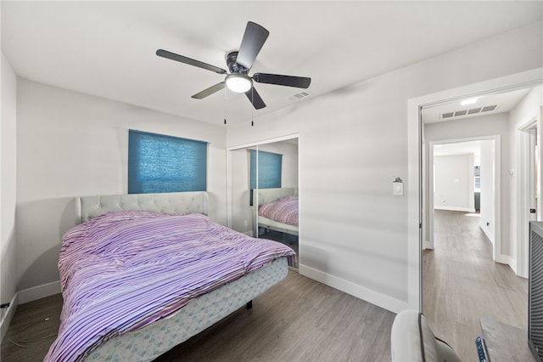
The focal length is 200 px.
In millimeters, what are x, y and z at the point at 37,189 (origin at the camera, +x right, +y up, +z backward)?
(-2781, -106, -2336)

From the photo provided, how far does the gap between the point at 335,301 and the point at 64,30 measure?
3.58 m

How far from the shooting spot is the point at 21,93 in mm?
2238

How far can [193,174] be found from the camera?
3650 mm

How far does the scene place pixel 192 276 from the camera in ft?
4.94

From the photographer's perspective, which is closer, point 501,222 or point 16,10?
point 16,10

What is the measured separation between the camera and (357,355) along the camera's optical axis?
1.59m

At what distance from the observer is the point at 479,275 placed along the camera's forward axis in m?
2.78

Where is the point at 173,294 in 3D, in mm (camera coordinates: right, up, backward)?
(-651, -752, -1304)

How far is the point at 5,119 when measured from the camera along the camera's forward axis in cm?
184

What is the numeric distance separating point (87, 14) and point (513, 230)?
548cm

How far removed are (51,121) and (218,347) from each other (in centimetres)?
320

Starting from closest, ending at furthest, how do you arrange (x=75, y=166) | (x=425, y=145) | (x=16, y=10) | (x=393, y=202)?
1. (x=16, y=10)
2. (x=393, y=202)
3. (x=75, y=166)
4. (x=425, y=145)

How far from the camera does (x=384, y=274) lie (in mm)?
2176

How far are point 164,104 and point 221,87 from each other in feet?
5.39

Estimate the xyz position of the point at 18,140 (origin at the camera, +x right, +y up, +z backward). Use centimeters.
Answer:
(-286, 45, -221)

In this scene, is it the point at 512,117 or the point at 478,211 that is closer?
the point at 512,117

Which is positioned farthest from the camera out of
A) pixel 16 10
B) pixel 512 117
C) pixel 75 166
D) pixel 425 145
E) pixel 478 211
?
pixel 478 211

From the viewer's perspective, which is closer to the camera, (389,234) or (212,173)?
(389,234)

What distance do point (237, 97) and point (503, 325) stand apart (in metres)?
3.03

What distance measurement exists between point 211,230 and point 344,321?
1.83 metres

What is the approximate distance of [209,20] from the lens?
1.44m

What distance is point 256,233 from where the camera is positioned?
3762 millimetres
